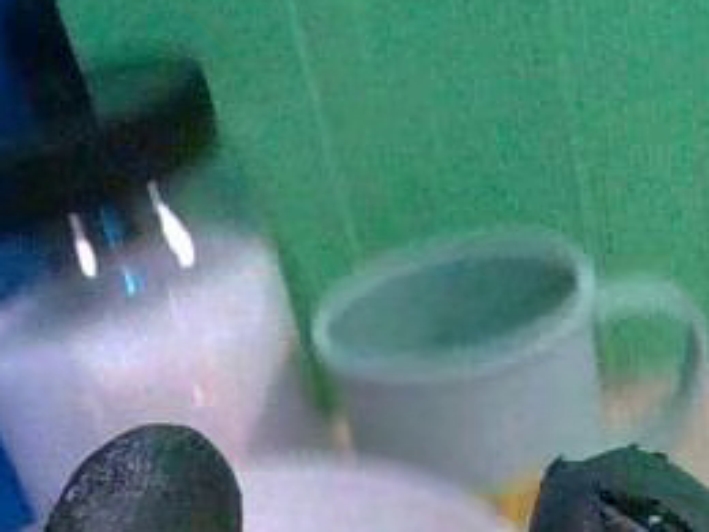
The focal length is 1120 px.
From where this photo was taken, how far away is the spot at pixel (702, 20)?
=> Roughly 14.7 inches.
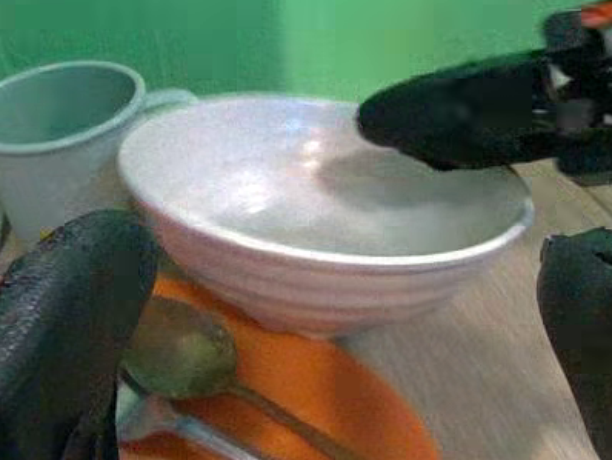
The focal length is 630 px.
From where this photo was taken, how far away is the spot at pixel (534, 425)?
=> Roughly 10.0 inches.
